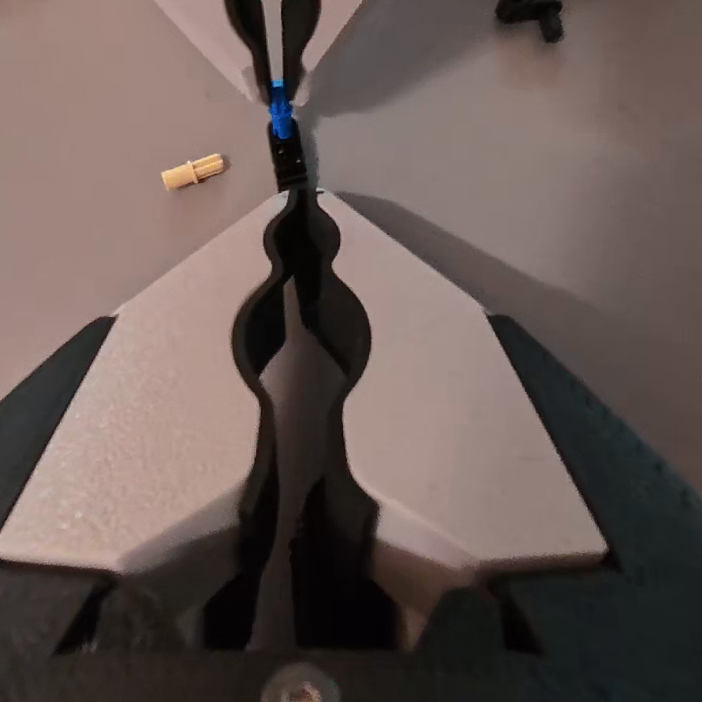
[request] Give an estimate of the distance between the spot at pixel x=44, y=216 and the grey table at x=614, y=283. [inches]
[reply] 5.6
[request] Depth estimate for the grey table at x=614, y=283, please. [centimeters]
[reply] 15.3
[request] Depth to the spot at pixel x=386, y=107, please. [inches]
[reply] 6.3
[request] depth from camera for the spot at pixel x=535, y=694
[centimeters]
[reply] 5.5
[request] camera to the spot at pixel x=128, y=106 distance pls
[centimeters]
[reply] 16.0
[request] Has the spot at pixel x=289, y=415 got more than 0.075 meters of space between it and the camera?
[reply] yes
